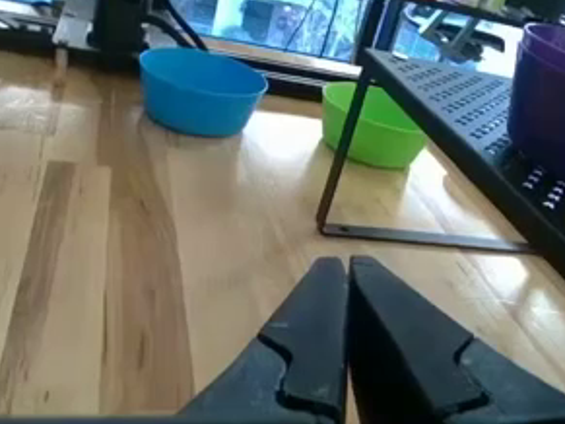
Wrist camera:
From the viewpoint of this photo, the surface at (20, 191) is forty-one centimetres away.
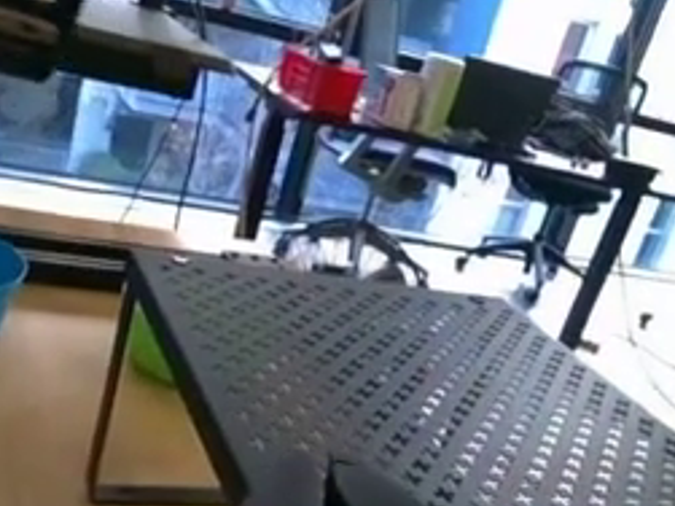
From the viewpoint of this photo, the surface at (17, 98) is three hundred eighteen centimetres away.
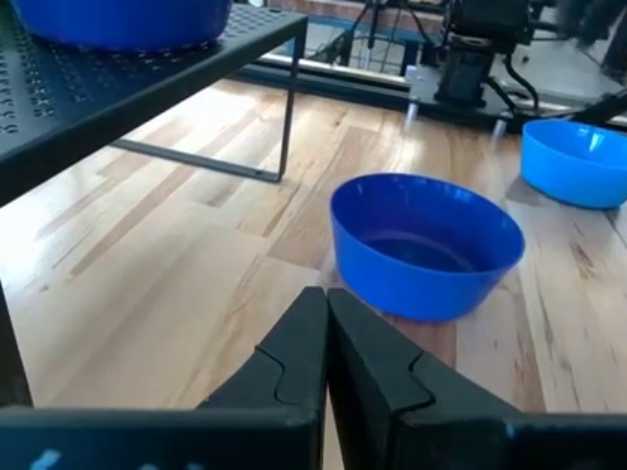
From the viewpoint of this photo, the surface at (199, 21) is twenty-two centimetres away.
